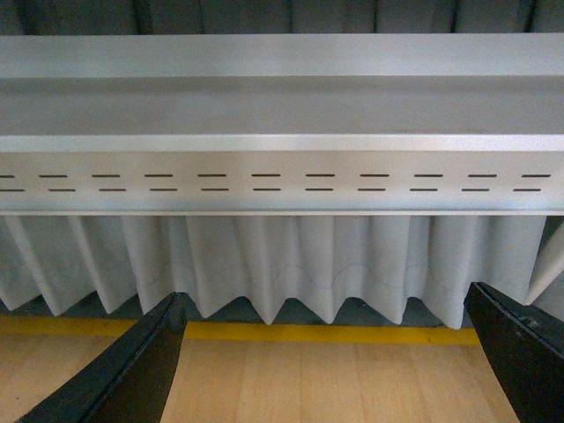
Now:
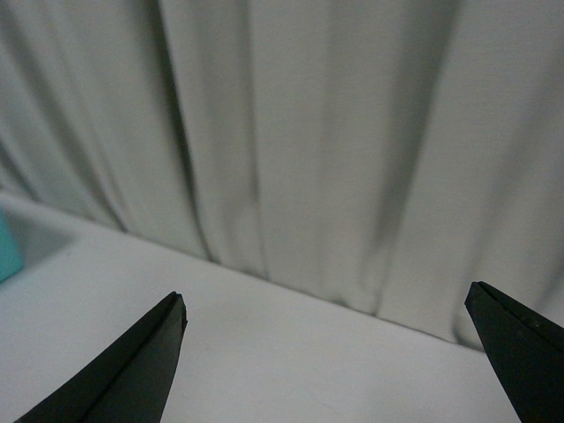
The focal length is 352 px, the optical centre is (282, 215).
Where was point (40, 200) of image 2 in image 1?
out of view
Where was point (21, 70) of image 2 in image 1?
out of view
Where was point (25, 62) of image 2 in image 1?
out of view
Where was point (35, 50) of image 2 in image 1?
out of view
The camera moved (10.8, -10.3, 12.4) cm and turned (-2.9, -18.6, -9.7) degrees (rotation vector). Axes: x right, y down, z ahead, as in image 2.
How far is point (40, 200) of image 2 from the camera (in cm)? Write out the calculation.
Match in image 1: out of view, so can't triangulate
Depth by eye: about 63.5 cm
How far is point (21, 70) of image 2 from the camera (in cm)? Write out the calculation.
Match in image 1: out of view, so can't triangulate
Depth by eye: about 40.4 cm
